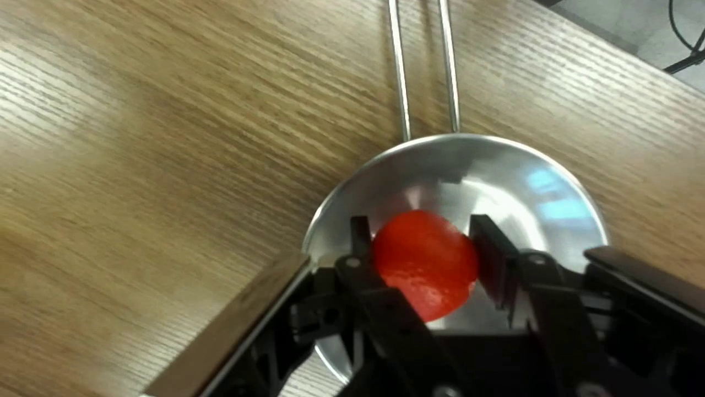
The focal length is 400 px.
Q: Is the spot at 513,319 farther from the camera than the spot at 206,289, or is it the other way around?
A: the spot at 206,289
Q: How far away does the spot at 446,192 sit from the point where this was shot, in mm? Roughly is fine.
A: 188 mm
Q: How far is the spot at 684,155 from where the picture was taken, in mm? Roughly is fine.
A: 183 mm
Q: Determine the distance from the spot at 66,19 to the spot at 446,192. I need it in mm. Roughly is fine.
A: 187 mm
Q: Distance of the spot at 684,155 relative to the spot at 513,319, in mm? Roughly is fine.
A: 129 mm
